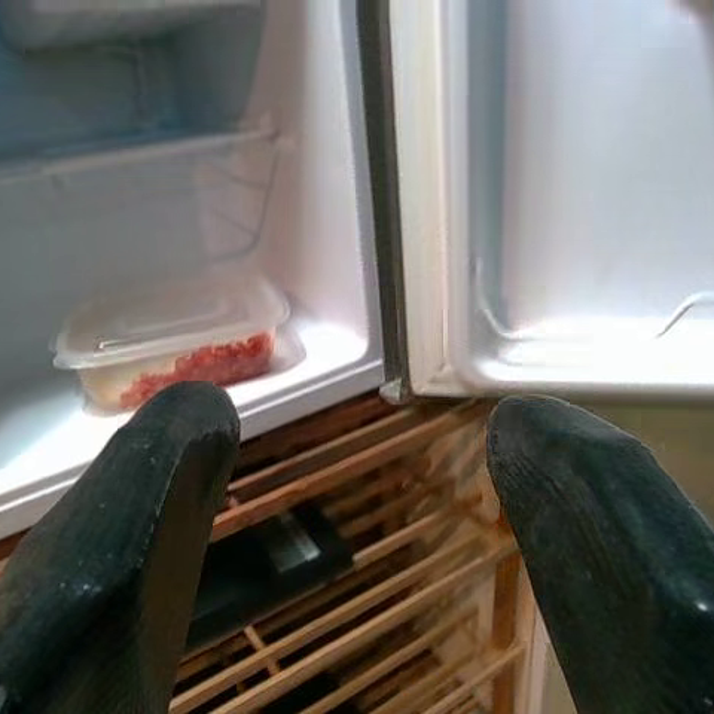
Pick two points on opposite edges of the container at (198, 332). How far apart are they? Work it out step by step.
Real span ≈ 18.2 cm
Edges: (60, 368), (287, 310)
Apparent span = √((287 − 60)² + (368 − 310)²) = 234 px
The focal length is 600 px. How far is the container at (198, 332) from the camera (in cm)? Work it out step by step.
Depth = focal length × real span / apparent span = 600 × 18.2 / 234 = 46.7 cm
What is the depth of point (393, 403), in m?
0.503
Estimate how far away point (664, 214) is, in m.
0.344
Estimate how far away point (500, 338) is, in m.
0.377
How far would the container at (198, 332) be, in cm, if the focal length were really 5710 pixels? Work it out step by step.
Depth = focal length × real span / apparent span = 5710 × 18.2 / 234 = 444.1 cm
